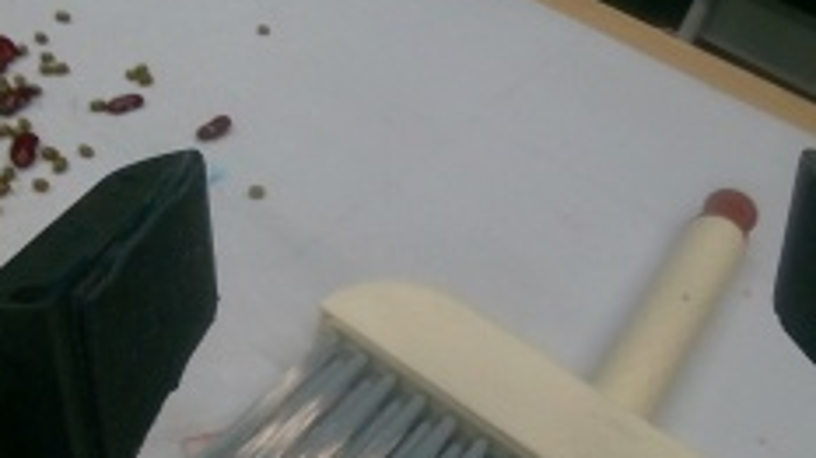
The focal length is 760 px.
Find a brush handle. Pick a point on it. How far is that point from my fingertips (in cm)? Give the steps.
Where the fingertips would meet: at (496, 215), depth ≈ 11.2 cm
Brush handle: at (635, 372), depth ≈ 24.5 cm
Ahead = object depth - fingertip depth = 24.5 - 11.2 = 13.3 cm
Right of the fingertips ≈ 5.5 cm
Down from the fingertips ≈ 5.8 cm
Distance = sqrt(ahead^2 + right^2 + down^2) = sqrt(13.3^2 + 5.5^2 + 5.8^2) = 15.5 cm
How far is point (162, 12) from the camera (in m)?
0.35
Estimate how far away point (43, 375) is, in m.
0.06
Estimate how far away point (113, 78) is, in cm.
30.2
